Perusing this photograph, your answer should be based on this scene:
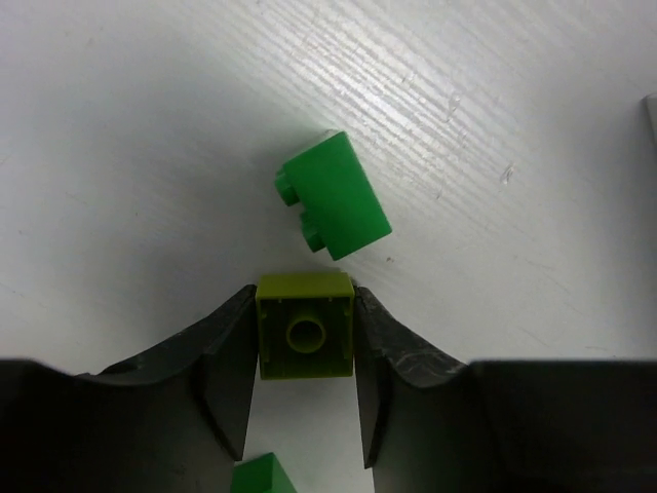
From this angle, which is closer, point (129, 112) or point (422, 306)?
point (129, 112)

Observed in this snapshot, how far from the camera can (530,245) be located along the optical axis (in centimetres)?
15.4

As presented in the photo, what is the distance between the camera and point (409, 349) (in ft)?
0.29

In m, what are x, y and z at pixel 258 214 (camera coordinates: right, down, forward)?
(-0.022, -0.013, 0.142)

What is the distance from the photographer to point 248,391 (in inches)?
4.69

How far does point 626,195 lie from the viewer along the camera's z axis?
151mm

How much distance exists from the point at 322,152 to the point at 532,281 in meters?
0.10

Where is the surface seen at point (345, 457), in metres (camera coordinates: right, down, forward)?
(0.011, 0.092, 0.177)

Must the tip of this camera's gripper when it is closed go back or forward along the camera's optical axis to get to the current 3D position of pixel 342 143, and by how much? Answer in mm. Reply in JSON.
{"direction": "back", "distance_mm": 43}

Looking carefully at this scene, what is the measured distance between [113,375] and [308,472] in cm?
13.9

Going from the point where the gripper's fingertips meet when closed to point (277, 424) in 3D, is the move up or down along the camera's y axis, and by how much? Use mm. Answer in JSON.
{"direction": "down", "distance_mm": 57}

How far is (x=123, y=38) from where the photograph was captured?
123 millimetres

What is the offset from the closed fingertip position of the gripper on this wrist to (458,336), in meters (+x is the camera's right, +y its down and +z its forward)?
(0.061, 0.018, 0.014)

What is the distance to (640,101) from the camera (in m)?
0.14

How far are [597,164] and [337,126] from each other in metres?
0.10

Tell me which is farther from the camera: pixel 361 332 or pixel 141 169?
pixel 141 169

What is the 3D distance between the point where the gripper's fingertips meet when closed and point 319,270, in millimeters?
11

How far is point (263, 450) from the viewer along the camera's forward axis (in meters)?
0.17

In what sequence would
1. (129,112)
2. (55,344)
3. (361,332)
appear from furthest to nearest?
(55,344) → (129,112) → (361,332)

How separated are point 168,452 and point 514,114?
0.468 ft

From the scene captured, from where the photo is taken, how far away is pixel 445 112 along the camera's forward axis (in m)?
0.14

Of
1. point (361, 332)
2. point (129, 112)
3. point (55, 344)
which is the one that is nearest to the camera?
point (361, 332)

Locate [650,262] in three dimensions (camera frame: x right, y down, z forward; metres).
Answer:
(0.133, 0.005, 0.160)

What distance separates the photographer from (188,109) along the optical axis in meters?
0.13

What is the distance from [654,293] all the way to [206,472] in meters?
0.18

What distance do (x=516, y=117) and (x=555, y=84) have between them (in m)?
0.02

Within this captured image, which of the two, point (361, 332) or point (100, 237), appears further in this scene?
point (100, 237)
